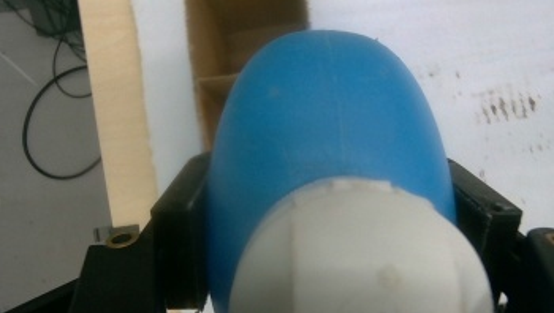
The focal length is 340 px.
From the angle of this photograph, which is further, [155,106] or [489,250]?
[155,106]

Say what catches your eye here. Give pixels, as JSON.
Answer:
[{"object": "blue bottle", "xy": [330, 122]}, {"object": "white cap", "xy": [361, 277]}]

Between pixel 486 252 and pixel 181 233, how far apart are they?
0.219 feet

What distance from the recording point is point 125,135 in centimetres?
48.4

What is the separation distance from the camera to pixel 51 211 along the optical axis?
1.20 meters

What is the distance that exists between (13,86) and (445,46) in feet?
4.54

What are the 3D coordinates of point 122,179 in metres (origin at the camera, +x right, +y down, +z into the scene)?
(-0.216, 0.032, 0.485)

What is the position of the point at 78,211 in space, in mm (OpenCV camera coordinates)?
(-682, 188, 1188)

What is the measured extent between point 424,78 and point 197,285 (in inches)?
16.61

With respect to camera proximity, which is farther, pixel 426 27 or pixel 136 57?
pixel 136 57

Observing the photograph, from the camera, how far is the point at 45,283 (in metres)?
1.21

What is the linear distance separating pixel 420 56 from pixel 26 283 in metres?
1.44

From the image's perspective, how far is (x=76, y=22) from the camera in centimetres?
116.8

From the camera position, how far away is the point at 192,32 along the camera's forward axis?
0.954 feet

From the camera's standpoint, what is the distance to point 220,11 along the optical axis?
384 millimetres

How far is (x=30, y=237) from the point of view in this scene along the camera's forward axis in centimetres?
120.9

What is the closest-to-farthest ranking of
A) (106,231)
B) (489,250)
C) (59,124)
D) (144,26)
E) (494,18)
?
1. (489,250)
2. (494,18)
3. (144,26)
4. (106,231)
5. (59,124)

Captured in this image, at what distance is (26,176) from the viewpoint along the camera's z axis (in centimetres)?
121.0
